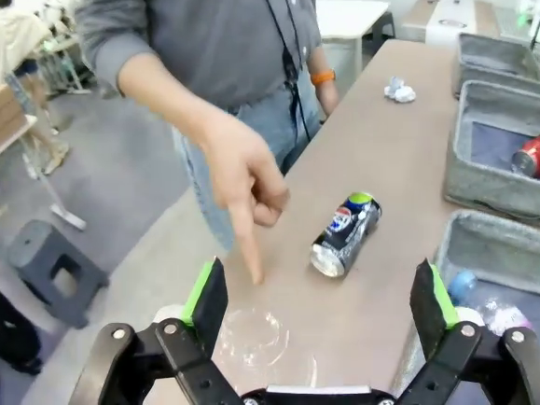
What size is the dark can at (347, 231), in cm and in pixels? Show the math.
True size ≈ 12.0 cm
Edge pixels: (320, 272), (371, 196)
Apparent size = √((371 − 320)² + (272 − 196)²) = 92 px
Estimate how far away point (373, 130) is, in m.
0.668
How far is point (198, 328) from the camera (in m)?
0.115
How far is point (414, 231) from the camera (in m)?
0.470
